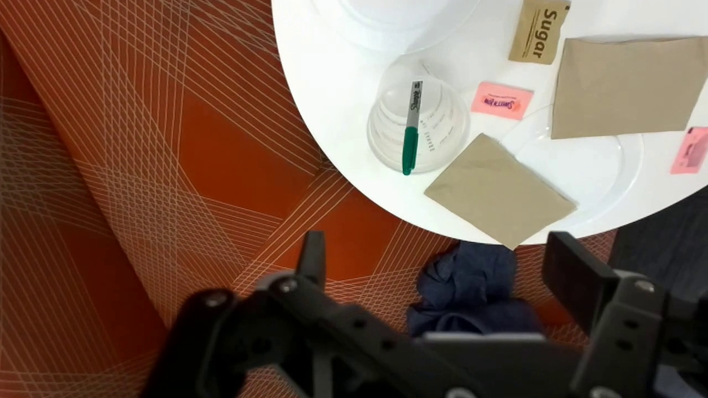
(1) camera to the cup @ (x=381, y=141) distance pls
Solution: 39.0 cm.
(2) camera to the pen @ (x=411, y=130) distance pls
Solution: 39.2 cm.
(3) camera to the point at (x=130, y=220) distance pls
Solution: 88.6 cm.
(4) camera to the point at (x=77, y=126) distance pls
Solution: 77.2 cm.
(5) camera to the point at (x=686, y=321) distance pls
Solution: 11.1 cm.
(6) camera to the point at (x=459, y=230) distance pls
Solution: 55.8 cm.
